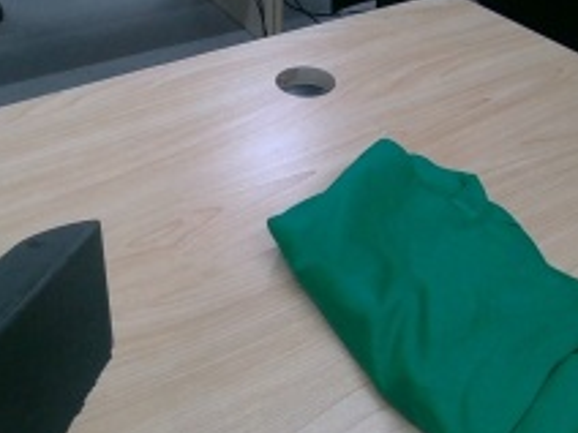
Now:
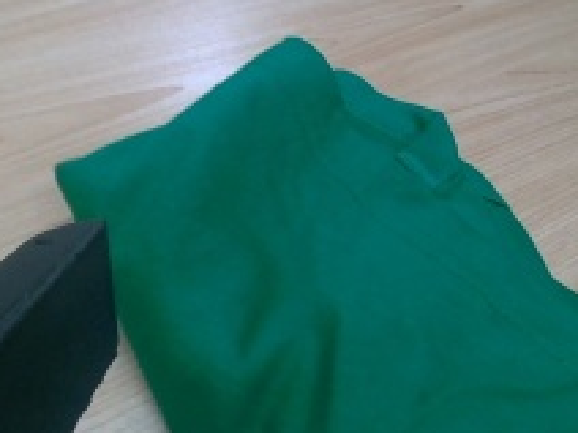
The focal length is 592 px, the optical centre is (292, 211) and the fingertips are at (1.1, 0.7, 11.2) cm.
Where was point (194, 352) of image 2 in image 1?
[357, 303]
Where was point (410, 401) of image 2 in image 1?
[467, 322]
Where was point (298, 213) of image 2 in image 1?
[398, 237]
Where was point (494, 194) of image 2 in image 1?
[511, 219]
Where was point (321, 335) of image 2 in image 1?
[418, 295]
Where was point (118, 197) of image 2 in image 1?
[304, 233]
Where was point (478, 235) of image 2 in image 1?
[502, 243]
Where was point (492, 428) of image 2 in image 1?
[508, 330]
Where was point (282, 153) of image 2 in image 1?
[386, 205]
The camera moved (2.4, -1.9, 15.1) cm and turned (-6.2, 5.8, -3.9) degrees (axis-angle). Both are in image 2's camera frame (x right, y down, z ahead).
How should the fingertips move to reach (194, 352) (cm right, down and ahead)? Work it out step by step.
In image 1: (357, 303)
Lens distortion: small
Without the rotation = (357, 303) rotated by (6.2, -5.8, 3.9) degrees = (292, 240)
Disparity in y = 240 - 352 = -112 px
Pixels from centre = 240 - 211 = 29 px
Depth = (focal length · move down - pixels from centre · move ahead) / disparity = (592 · (-1.9) - 29 · 15.1) / (-112) = (-1124.8 - 437.9) / (-112) = -1562.7 / (-112) = 14.0 cm
Right of the camera = (x - centre x) · depth / focal length = (194 - 292) · 14.0 / 592 = -2.3 cm
Down from the camera = (y - centre y) · depth / focal length = (352 - 211) · 14.0 / 592 = 3.3 cm
From the fingertips = (right, down, depth) - fingertips = (-2.3, 3.3, 14.0) - (1.1, 0.7, 11.2) = (-3.4, 2.6, 2.8) cm
Would the fingertips close on that exact spot? no
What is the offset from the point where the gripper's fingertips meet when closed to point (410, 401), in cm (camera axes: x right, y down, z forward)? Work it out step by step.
In image 1: (467, 322)
Lens distortion: small
Without the rotation = (467, 322) rotated by (6.2, -5.8, 3.9) degrees = (396, 264)
Disparity in y = 264 - 401 = -137 px
Pixels from centre = 264 - 211 = 53 px
Depth = (focal length · move down - pixels from centre · move ahead) / disparity = (592 · (-1.9) - 53 · 15.1) / (-137) = (-1124.8 - 800.3) / (-137) = -1925.1 / (-137) = 14.1 cm
Right of the camera = (x - centre x) · depth / focal length = (410 - 292) · 14.1 / 592 = 2.8 cm
Down from the camera = (y - centre y) · depth / focal length = (401 - 211) · 14.1 / 592 = 4.5 cm
From the fingertips = (right, down, depth) - fingertips = (2.8, 4.5, 14.1) - (1.1, 0.7, 11.2) = (1.7, 3.8, 2.9) cm
Would the fingertips close on that exact spot? no
